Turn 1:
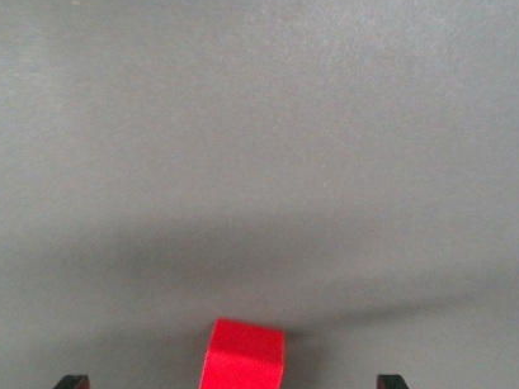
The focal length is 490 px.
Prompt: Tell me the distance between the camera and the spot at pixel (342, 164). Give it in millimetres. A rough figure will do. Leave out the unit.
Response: 231

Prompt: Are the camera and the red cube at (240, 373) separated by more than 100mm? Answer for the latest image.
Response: yes

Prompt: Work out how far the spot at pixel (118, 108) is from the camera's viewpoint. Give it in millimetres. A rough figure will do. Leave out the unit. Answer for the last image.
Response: 229

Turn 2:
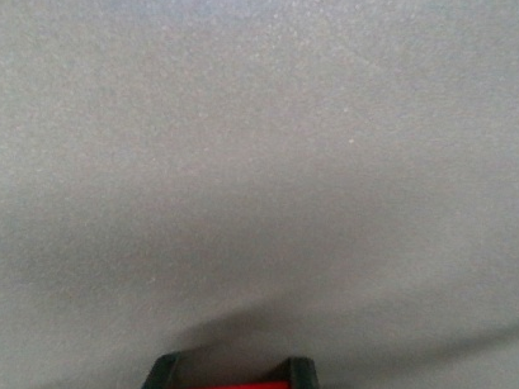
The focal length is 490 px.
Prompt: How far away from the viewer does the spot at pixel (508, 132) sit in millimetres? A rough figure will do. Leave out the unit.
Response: 137

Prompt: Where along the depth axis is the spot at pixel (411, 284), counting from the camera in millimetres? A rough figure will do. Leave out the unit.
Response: 145

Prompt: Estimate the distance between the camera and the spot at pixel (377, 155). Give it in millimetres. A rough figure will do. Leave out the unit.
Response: 138

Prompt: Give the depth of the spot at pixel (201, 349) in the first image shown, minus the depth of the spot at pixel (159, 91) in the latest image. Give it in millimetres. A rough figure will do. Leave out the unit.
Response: 115

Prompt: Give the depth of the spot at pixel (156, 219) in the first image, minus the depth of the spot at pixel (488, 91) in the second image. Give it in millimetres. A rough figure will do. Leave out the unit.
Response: 102

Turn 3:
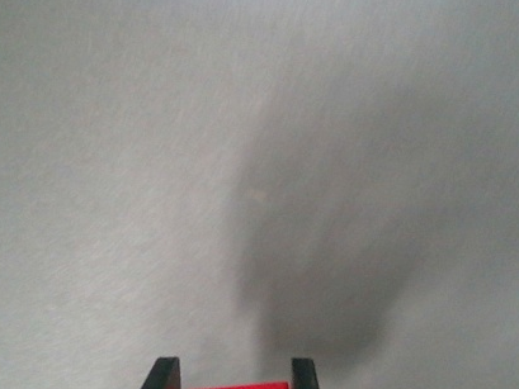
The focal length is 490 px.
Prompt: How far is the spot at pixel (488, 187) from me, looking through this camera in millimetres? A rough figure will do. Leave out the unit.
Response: 182

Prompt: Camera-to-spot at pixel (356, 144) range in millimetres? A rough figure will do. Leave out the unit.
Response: 182

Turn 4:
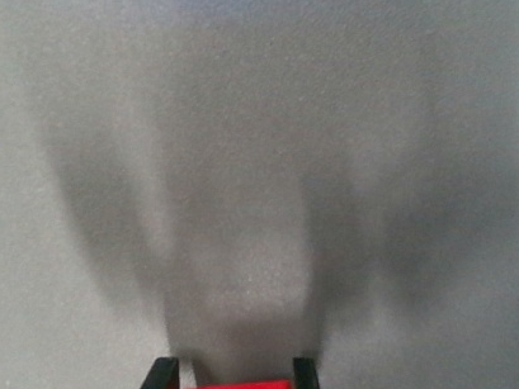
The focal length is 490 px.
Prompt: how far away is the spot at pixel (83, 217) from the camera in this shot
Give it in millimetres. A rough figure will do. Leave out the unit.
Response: 150

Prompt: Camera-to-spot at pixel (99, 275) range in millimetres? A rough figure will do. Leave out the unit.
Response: 154

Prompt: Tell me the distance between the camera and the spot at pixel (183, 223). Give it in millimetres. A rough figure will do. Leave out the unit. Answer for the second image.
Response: 141

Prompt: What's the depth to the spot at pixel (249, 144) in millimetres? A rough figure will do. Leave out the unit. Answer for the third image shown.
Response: 185

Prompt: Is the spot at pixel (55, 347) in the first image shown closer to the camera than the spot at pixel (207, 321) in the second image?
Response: no

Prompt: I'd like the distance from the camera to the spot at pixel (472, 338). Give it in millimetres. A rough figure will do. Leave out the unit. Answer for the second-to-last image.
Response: 189

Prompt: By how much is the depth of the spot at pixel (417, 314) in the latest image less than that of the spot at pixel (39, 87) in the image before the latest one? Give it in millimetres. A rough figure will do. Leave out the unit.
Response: 32

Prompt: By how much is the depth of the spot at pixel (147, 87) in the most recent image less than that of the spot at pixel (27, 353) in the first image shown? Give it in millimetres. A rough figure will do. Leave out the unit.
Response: 108

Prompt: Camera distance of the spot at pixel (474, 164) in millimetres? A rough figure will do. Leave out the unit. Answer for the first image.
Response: 229

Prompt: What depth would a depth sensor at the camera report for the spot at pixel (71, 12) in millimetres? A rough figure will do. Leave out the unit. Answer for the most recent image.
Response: 139

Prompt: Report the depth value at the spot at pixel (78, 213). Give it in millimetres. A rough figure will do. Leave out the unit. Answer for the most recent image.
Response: 150

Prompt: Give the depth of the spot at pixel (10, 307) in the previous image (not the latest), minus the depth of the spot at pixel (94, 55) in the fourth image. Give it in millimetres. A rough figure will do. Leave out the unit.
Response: 58

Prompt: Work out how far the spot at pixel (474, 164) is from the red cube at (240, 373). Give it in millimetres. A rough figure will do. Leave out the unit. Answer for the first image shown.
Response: 144

